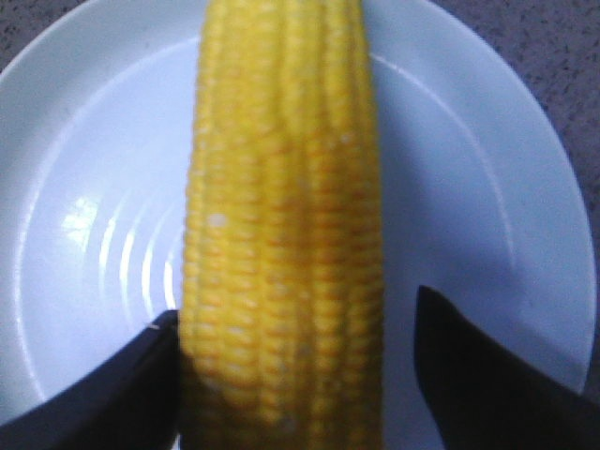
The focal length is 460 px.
For the cob at x=281, y=233, what's the left/right correction for the gripper? [m]
Answer:
0.006 meters to the left
The plate at x=83, y=188: nearer than 0.04 meters to the end effector's fingertips?
[A] Yes [B] No
Answer:
B
